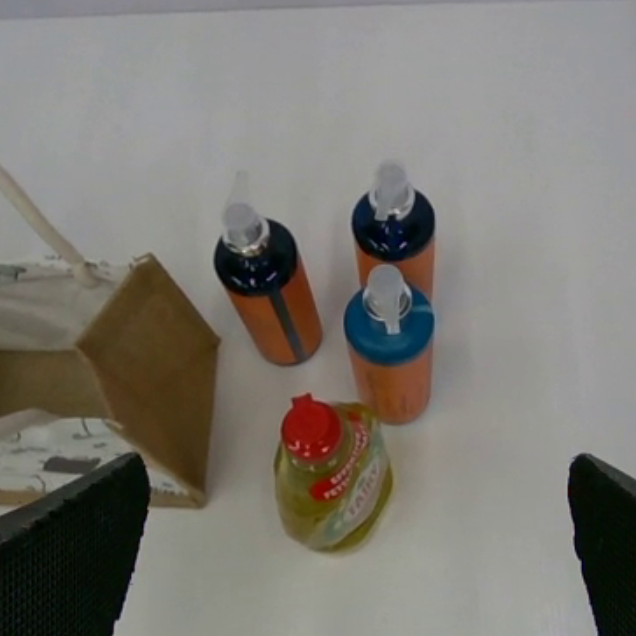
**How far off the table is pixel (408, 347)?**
139 mm.

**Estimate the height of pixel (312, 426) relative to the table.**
199 mm.

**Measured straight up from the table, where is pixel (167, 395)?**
59 mm.

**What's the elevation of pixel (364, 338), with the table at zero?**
140 mm.

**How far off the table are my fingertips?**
367 mm.

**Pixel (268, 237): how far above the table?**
151 mm.

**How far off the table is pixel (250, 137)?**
0 mm.

